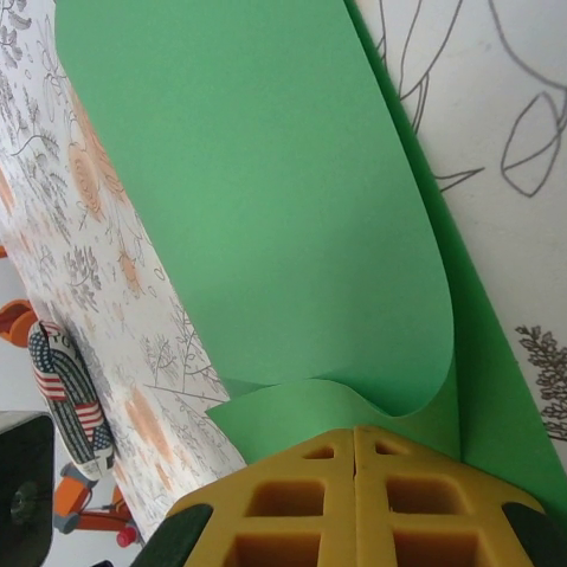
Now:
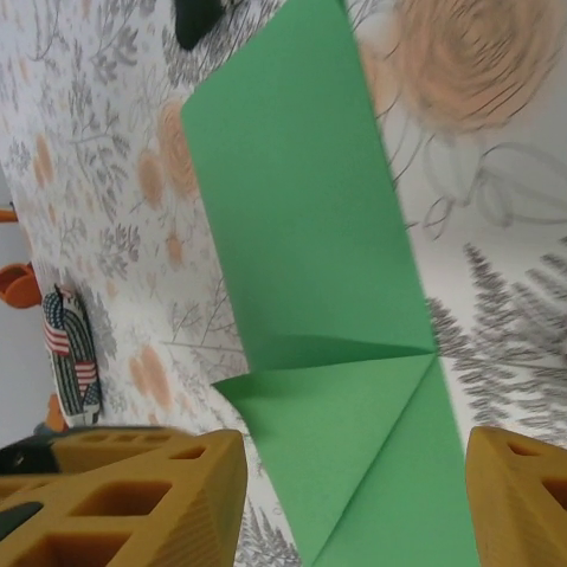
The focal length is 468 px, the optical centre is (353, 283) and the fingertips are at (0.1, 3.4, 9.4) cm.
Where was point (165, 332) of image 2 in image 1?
[145, 373]
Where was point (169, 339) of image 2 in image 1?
[152, 382]
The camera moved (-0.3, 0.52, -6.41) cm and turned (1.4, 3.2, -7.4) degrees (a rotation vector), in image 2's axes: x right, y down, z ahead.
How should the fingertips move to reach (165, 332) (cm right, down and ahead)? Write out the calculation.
Same point in image 1: (145, 373)
Lens distortion: small
Without the rotation = (145, 373) rotated by (-1.4, -3.2, 7.4) degrees = (101, 357)
Disparity in x = 101 - 165 = -64 px
Pixels from centre = 101 - 353 = -252 px
Depth = (focal length · move right - pixels from centre · move ahead) / disparity = (468 · (-0.3) - (-252) · (-6.41)) / (-64) = (-140.4 - 1615.32) / (-64) = -1755.72 / (-64) = 27.4 cm
Right of the camera ≈ -11.2 cm
Down from the camera ≈ 2.9 cm
Offset = (right, down, depth) - fingertips = (-11.2, 2.9, 27.4) - (0.1, 3.4, 9.4) = (-11.3, -0.5, 18.0) cm
If I closed now, would that point be between the fingertips? no
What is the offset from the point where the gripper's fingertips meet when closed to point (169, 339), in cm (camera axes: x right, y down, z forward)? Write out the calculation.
Same point in image 1: (152, 382)
Lens distortion: small
Without the rotation = (152, 382) rotated by (-1.4, -3.2, 7.4) degrees = (107, 367)
Disparity in x = 107 - 169 = -62 px
Pixels from centre = 107 - 353 = -246 px
Depth = (focal length · move right - pixels from centre · move ahead) / disparity = (468 · (-0.3) - (-246) · (-6.41)) / (-62) = (-140.4 - 1576.86) / (-62) = -1717.26 / (-62) = 27.7 cm
Right of the camera = (x - centre x) · depth / focal length = (169 - 353) · 27.7 / 468 = -10.9 cm
Down from the camera = (y - centre y) · depth / focal length = (339 - 283) · 27.7 / 468 = 3.3 cm
Offset = (right, down, depth) - fingertips = (-10.9, 3.3, 27.7) - (0.1, 3.4, 9.4) = (-11.0, -0.1, 18.3) cm
If I closed now, would that point be between the fingertips? no
